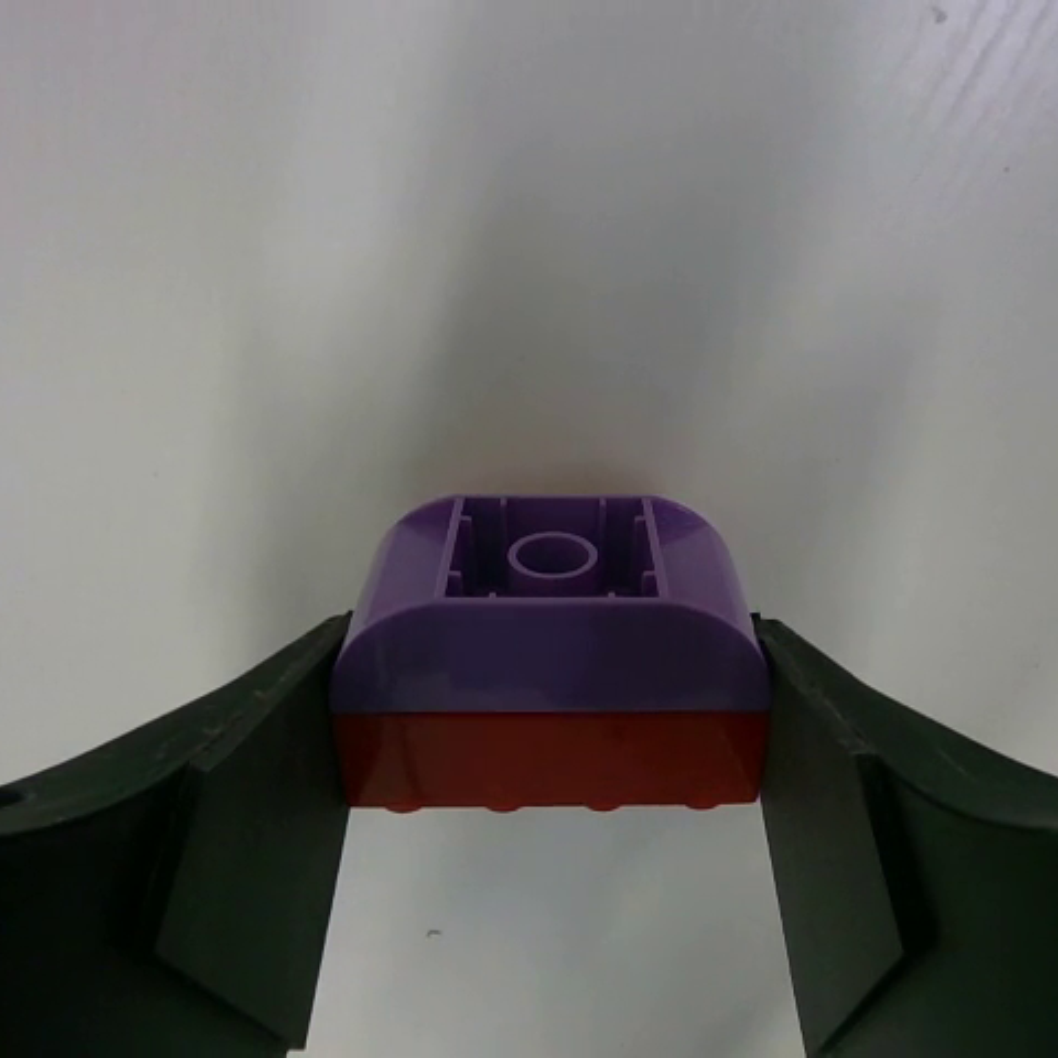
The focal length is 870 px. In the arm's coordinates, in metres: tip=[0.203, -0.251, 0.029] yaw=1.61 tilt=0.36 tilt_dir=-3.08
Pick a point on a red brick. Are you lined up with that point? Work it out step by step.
Red brick: pixel (552, 761)
Spot straight below the gripper: (557, 637)
Error right in the image ≈ 0.000 m
Error up in the image ≈ -0.001 m
Image right, in the arm's axes = (cos(yaw), sin(yaw)) = (cos(1.61), sin(1.61)) = (-0.039, 0.999)
Image up, in the arm's axes = (-sin(yaw), cos(yaw)) = (-0.999, -0.039)
Move = error right · image right + error up · image up = 0.000 · (-0.039, 0.999) + (-0.001) · (-0.999, -0.039) = (0.001, 0.000) m
Goal = tip + move = (0.203, -0.251) + (0.001, 0.000) = (0.204, -0.251) m
Length of the move = √(0.001² + 0.000²) = 0.001 m
Lined up (within 0.02 m)? 0.001 < 0.02, so yes
